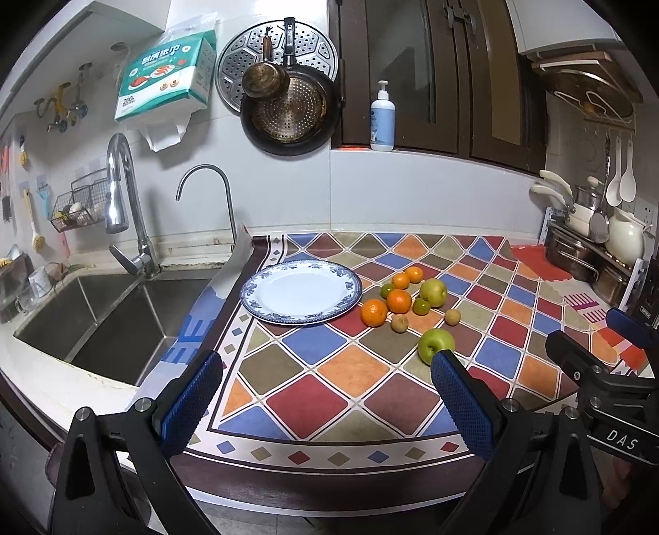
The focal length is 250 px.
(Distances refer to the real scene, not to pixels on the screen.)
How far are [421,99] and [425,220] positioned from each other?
1.151 ft

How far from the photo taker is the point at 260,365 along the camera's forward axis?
309 millimetres

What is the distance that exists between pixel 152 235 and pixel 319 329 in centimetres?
60.7

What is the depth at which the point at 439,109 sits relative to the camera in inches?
20.95

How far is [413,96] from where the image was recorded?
0.526 metres

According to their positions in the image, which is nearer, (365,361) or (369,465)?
(369,465)

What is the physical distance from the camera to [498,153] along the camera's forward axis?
57.9 centimetres

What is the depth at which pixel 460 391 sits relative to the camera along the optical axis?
7.7 cm

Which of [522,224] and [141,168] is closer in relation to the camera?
[141,168]

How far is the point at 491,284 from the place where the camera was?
47.3cm

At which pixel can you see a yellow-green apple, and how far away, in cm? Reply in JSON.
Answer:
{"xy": [433, 292], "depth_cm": 39.0}

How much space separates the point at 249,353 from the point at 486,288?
47.2 centimetres

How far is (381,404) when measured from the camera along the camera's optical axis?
0.254 meters

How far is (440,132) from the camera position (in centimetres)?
56.5

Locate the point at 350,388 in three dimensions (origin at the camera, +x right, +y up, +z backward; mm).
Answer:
(28, -128, -276)

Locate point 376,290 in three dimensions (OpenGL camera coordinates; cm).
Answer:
(9.2, -2.0, -46.3)

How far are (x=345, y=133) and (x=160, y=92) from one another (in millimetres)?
466

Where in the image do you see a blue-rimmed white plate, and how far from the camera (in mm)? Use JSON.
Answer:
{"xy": [264, 307], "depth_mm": 409}

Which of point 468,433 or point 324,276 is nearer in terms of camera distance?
point 468,433

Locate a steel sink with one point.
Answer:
[103, 325]
